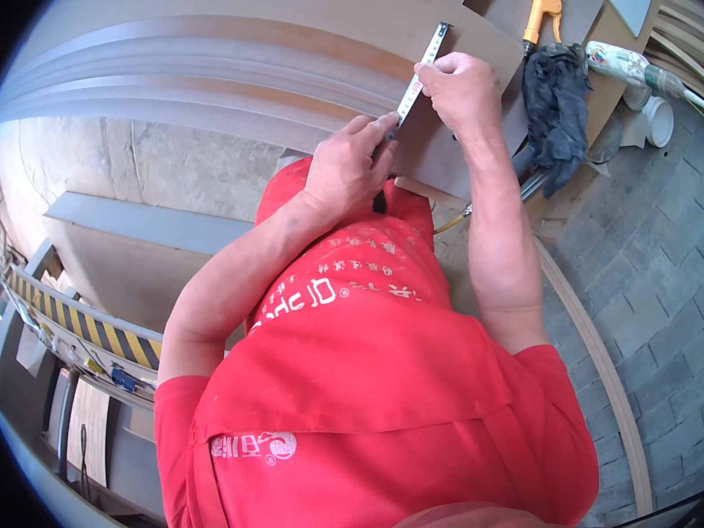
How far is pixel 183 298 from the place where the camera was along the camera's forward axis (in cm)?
27.7

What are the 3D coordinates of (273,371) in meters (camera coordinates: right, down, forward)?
(-0.062, 0.083, 0.193)

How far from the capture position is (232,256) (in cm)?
29.0

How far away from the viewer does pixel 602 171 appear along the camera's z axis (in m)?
0.769

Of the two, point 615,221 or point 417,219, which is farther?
point 615,221

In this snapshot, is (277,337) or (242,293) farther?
(242,293)

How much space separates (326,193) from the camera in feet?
1.004

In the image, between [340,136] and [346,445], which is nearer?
[346,445]

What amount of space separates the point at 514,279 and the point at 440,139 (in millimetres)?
250

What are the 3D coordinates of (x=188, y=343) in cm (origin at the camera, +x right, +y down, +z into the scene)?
(-18.3, 8.8, 25.2)

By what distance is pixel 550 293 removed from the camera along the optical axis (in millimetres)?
1608

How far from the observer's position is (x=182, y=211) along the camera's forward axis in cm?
149.0

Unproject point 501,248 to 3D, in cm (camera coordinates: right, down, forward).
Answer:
(17.1, -1.7, 27.8)

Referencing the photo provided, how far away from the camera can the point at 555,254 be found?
159.6cm

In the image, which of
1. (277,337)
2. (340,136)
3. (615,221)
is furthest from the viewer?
(615,221)

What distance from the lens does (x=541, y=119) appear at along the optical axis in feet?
0.953

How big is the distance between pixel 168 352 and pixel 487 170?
405 millimetres

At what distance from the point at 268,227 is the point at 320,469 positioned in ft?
0.836

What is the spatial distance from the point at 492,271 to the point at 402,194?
0.737 feet

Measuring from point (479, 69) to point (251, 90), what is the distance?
28.4 cm

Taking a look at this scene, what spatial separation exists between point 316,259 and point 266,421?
0.191m

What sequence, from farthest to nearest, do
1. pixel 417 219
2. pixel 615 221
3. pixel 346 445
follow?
1. pixel 615 221
2. pixel 417 219
3. pixel 346 445

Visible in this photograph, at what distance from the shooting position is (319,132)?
1.184ft
